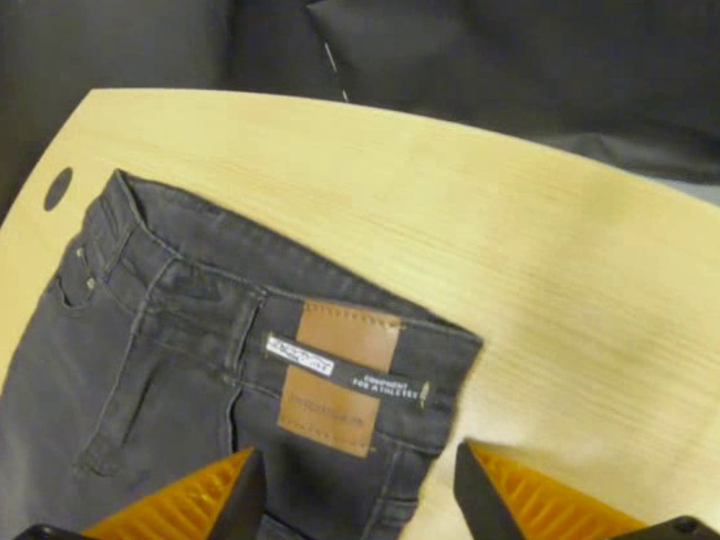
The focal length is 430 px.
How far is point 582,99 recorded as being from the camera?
0.730 metres

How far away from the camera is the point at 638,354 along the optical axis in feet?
0.442

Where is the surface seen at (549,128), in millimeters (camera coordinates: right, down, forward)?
(436, -374, 845)

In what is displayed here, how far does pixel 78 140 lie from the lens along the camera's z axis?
1.333 feet

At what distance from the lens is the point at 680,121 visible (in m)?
0.653

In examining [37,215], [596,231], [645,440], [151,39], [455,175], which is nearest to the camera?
[645,440]

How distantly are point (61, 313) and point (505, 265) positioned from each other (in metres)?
0.317

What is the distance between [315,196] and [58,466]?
0.958ft

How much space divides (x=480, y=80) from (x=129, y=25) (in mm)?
687

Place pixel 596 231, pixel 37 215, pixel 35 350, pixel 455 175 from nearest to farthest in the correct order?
pixel 596 231
pixel 455 175
pixel 35 350
pixel 37 215

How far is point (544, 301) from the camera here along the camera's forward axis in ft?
0.511

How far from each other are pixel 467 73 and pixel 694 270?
80.5cm

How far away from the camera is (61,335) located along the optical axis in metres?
0.259

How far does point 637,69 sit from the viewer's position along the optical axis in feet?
1.956

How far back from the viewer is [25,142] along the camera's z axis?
17.03 inches

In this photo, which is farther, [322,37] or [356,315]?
[322,37]

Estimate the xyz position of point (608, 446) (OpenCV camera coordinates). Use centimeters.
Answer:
(9.6, 7.6, 12.7)

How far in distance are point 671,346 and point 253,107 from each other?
11.40 inches

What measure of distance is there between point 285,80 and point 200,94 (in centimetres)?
51.5

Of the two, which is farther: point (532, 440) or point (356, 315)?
point (356, 315)

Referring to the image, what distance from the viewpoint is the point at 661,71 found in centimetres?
56.8

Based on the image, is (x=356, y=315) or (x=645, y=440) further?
(x=356, y=315)

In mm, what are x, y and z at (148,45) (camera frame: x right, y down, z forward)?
(-323, -399, 497)
